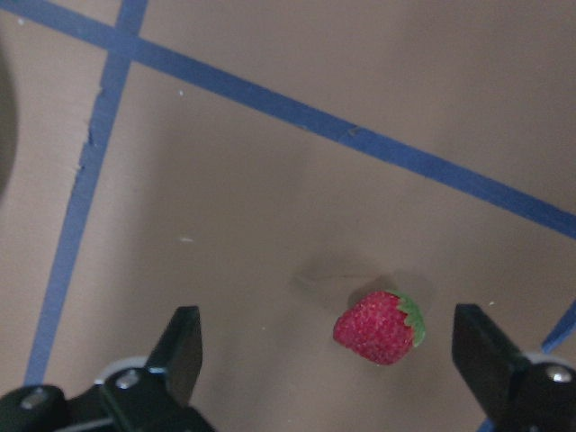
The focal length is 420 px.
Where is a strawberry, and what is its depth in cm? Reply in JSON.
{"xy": [381, 328], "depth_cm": 18.3}
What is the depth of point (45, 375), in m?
0.22
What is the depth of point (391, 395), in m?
0.22
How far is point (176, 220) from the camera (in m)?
0.19
